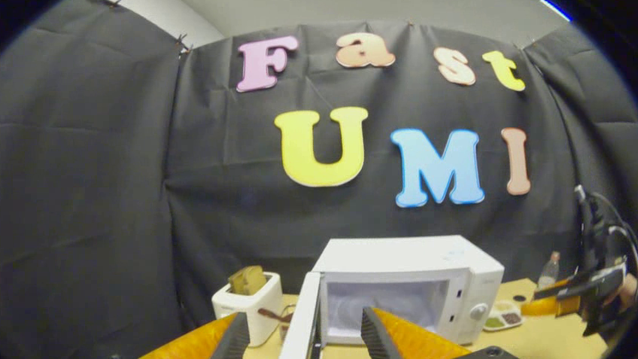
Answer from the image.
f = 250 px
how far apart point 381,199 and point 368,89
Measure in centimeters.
50.3
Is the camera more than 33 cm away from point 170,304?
yes
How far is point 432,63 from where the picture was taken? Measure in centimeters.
89.1
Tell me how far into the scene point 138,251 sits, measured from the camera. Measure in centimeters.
65.2
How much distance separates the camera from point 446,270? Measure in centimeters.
42.6
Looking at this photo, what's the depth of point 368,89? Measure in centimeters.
91.1
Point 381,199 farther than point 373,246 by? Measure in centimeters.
20.7
